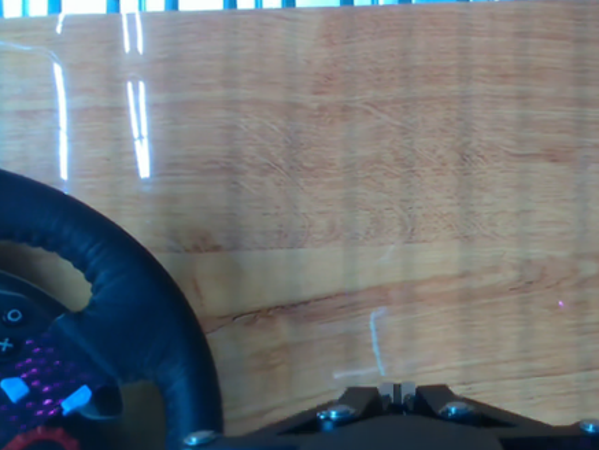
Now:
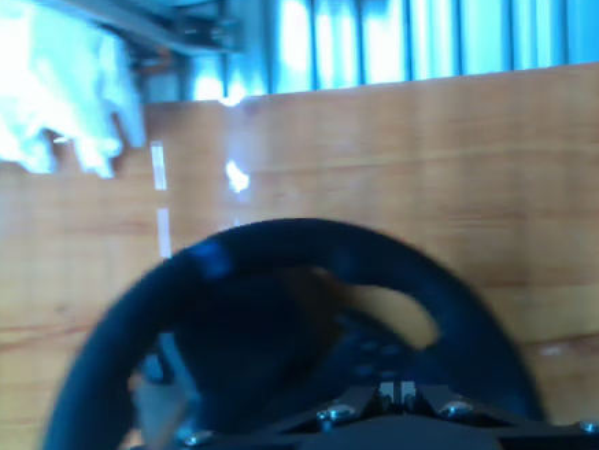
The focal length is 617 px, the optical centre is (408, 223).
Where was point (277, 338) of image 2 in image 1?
out of view
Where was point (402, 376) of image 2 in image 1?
[24, 342]
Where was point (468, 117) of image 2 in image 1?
[175, 59]
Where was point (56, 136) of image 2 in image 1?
out of view
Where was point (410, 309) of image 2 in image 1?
hidden
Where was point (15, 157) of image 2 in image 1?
out of view
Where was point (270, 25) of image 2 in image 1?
out of view
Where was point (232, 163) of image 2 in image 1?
out of view
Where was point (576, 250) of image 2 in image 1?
[291, 210]
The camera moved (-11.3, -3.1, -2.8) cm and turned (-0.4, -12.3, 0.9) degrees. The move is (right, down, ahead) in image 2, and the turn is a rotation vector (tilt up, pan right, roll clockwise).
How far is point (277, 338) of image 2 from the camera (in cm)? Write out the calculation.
In image 1: out of view, so can't triangulate
Depth ≈ 40.8 cm
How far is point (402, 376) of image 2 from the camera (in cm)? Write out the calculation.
In image 1: (24, 342)
Lens distortion: small
With the camera's turn undone = (24, 342) rotated by (0.4, 12.3, -0.9) degrees = (190, 330)
Parallax in x = 190 - 402 = -212 px
Pixels from centre = 190 - 408 = -218 px
Depth = (focal length · move right - pixels from centre · move ahead) / parallax = (617 · (-11.3) - (-218) · (-2.8)) / (-212) = (-6972.1 - 610.4) / (-212) = -7582.5 / (-212) = 35.8 cm
